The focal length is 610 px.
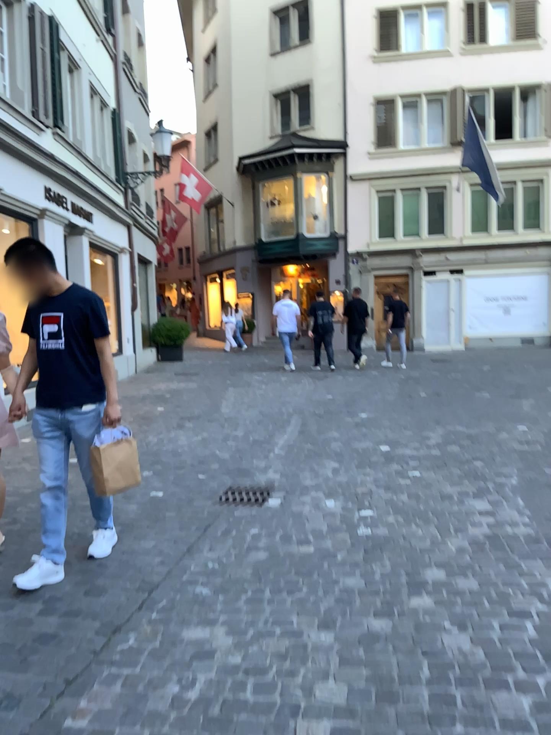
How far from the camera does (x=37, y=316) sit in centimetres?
317

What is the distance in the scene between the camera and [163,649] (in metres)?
2.43

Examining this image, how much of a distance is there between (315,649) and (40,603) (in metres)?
1.31

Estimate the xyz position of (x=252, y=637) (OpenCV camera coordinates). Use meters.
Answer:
(-0.09, 1.12, 2.47)

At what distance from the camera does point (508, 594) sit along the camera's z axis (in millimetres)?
2727

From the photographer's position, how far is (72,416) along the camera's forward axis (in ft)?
10.5

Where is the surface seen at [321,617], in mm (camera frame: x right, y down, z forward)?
(200, 1094, 2607)

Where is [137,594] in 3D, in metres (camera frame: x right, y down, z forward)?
(-0.65, 1.11, 2.91)

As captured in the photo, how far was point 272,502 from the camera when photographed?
4301 mm

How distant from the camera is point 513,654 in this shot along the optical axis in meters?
2.26

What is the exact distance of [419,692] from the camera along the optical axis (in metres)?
2.04

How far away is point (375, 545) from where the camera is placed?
3.37 meters

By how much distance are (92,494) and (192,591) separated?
0.73m

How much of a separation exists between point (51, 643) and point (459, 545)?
206 cm

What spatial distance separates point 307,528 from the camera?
372cm

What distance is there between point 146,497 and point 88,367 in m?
1.62
